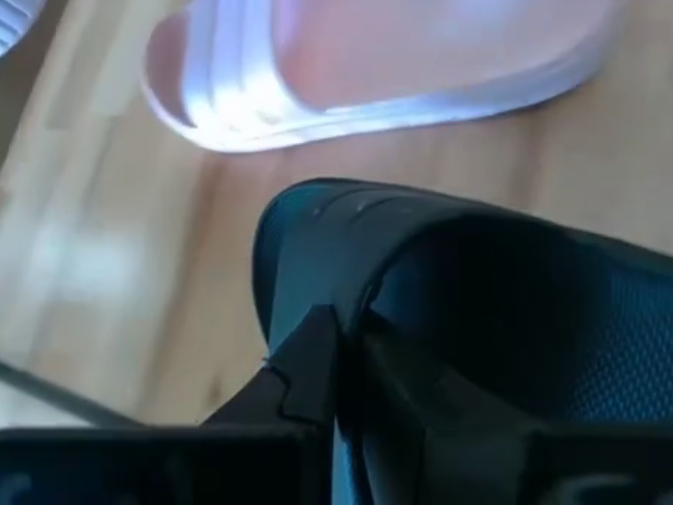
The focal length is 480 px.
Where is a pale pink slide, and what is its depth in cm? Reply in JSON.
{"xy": [300, 56], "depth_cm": 23.6}
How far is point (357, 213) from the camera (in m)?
0.12
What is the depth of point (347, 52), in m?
0.24
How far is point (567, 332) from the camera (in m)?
0.12
